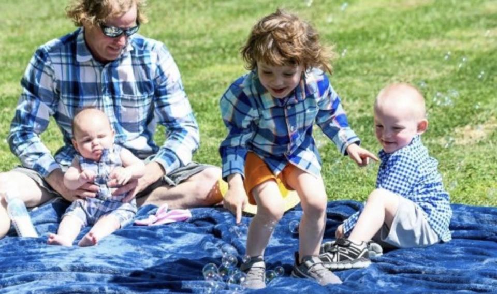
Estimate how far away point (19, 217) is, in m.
10.095
